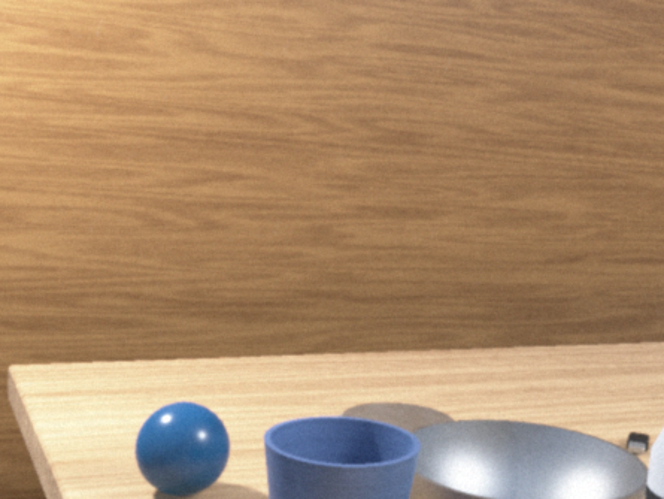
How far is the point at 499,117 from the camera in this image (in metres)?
1.237

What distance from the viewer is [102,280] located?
1.103 m

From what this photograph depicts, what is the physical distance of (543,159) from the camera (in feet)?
4.160

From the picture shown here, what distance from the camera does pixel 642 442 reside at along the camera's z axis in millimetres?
800

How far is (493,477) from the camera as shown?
0.669 meters

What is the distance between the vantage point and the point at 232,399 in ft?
2.875

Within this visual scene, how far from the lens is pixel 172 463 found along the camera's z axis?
641 mm
